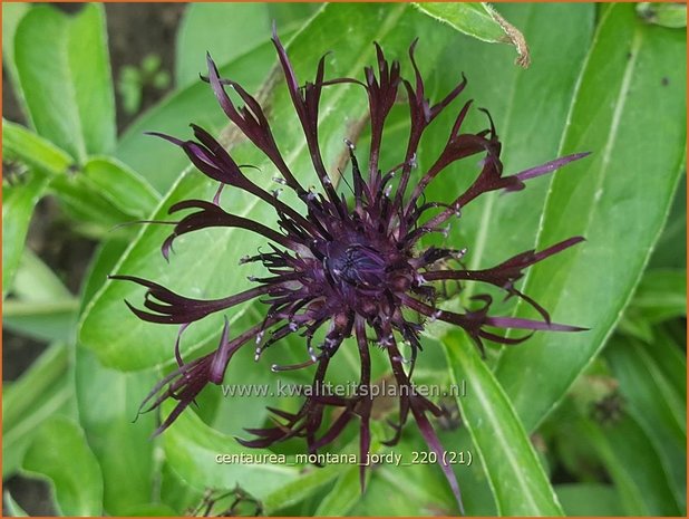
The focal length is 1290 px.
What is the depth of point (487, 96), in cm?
20.5
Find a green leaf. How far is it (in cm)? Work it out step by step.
Pixel: (500, 435)
Edges: (453, 333), (535, 513)
Span in pixels = √((535 - 453)² + (513 - 333)²) = 198 px
Physical span ≈ 2.8 cm
Distance = focal length · physical span / span in pixels = 1290 · 2.8 / 198 = 18.2 cm
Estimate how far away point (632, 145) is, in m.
0.198
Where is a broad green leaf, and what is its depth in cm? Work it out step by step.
Pixel: (117, 413)
Edges: (99, 248), (130, 513)
Span in pixels = √((130 - 99)² + (513 - 248)²) = 267 px
Physical span ≈ 4.9 cm
Distance = focal length · physical span / span in pixels = 1290 · 4.9 / 267 = 23.7 cm
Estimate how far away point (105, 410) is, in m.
0.238
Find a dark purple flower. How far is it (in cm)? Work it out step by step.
Pixel: (346, 257)
Edges: (158, 431), (466, 103)
Span in pixels = √((466 - 158)² + (431 - 103)²) = 450 px
Physical span ≈ 5.6 cm
Distance = focal length · physical span / span in pixels = 1290 · 5.6 / 450 = 16.1 cm
